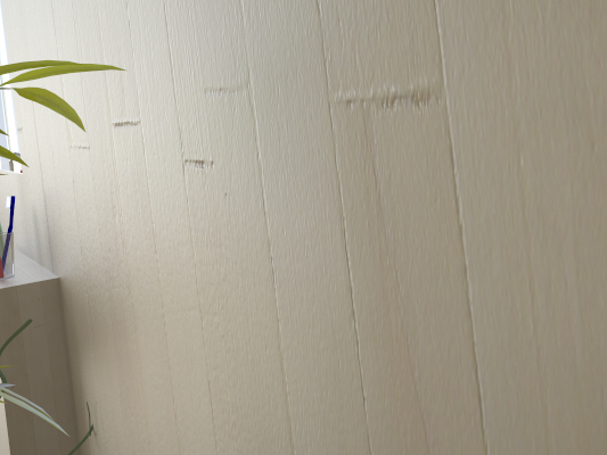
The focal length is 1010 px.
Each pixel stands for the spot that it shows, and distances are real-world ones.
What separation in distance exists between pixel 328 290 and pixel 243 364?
283mm

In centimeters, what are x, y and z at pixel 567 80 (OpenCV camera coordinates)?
(14, -8, 53)

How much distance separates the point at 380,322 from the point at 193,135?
0.46 metres

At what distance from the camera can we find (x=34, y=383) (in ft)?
7.23

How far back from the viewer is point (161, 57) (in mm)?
1257

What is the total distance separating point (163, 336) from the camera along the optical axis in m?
1.45

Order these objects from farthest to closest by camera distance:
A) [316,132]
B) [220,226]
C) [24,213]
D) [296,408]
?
1. [24,213]
2. [220,226]
3. [296,408]
4. [316,132]

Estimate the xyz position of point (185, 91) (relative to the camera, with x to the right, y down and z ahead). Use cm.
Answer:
(-14, -16, 119)

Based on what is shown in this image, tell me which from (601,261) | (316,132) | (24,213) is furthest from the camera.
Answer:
(24,213)

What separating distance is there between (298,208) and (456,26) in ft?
1.08

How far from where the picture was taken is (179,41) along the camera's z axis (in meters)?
1.18

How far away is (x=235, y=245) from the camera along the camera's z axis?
43.4 inches

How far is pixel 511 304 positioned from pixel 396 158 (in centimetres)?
16

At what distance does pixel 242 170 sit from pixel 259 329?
17 cm

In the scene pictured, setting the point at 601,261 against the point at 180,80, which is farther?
the point at 180,80

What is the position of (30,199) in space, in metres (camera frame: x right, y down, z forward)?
(-0.63, -0.07, 2.45)

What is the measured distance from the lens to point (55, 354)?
2217 mm

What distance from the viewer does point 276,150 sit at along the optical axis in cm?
95

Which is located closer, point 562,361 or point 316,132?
point 562,361

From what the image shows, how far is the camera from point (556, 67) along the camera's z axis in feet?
1.76

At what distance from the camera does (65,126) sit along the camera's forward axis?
75.3 inches

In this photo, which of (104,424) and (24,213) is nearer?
(104,424)

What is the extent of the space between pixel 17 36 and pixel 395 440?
1753 mm
